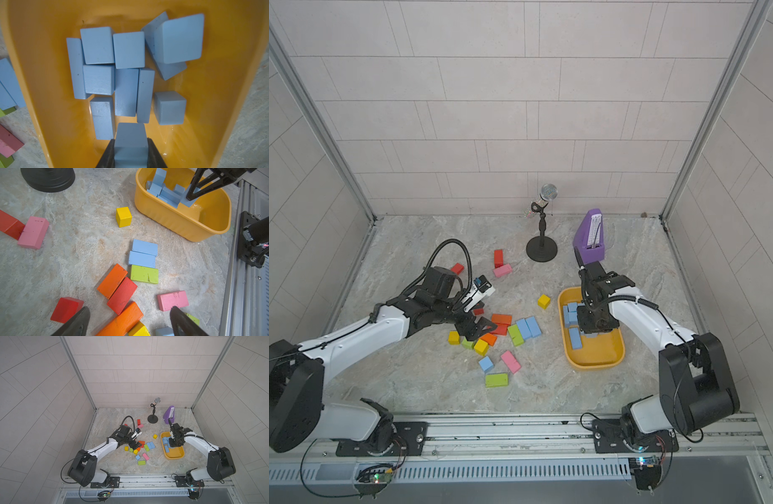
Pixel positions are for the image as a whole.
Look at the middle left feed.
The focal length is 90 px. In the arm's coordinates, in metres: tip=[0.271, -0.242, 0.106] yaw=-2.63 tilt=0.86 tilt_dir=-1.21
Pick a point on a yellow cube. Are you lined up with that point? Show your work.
Yellow cube: pixel (123, 216)
Where the gripper would land if lowered vertically: (123, 302)
Error right in the image ~ -0.005 m
Error up in the image ~ 0.161 m
Image right, in the arm's axes = (cos(yaw), sin(yaw)) = (cos(-2.63), sin(-2.63)) = (-0.872, -0.490)
Image up, in the arm's axes = (-sin(yaw), cos(yaw)) = (0.490, -0.872)
Move = error right * image right + error up * image up = -0.005 * (-0.872, -0.490) + 0.161 * (0.490, -0.872) = (0.083, -0.138) m
New position = tip + move = (0.271, -0.242) + (0.083, -0.138) = (0.354, -0.380) m
Length of the move = sqrt(0.083**2 + (-0.138)**2) = 0.161 m
Lined up (within 0.02 m)? 0.161 >= 0.02, so no
